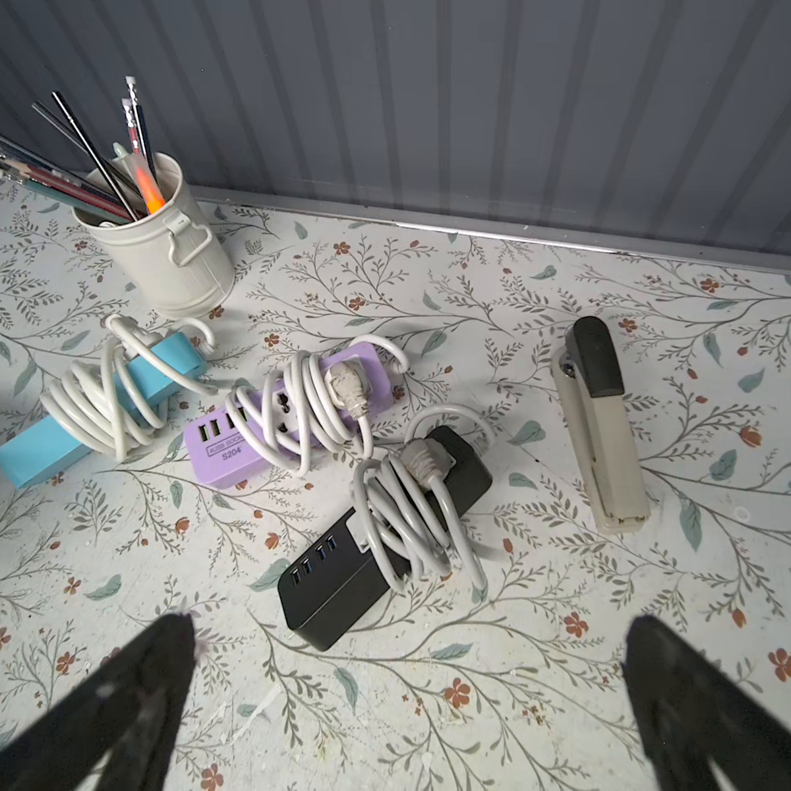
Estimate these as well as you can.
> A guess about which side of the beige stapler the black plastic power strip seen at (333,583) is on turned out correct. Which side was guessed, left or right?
Left.
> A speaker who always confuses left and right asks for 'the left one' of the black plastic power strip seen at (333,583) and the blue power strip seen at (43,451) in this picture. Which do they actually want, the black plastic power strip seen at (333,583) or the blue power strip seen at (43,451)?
The black plastic power strip.
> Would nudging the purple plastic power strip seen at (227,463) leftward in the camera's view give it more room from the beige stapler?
Yes.
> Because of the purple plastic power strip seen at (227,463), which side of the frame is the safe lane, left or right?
Right.
